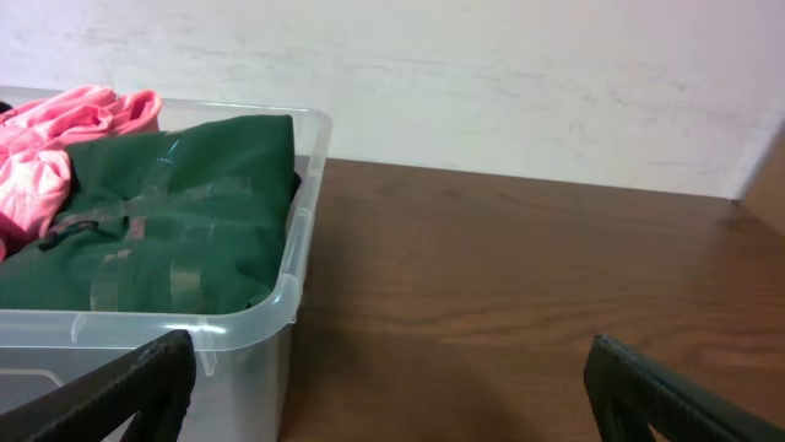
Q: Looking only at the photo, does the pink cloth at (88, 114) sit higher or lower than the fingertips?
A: higher
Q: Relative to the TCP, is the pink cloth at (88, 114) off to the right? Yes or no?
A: no
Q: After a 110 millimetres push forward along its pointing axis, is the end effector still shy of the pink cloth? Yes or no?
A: yes
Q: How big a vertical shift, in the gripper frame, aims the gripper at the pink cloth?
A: up by 24 millimetres
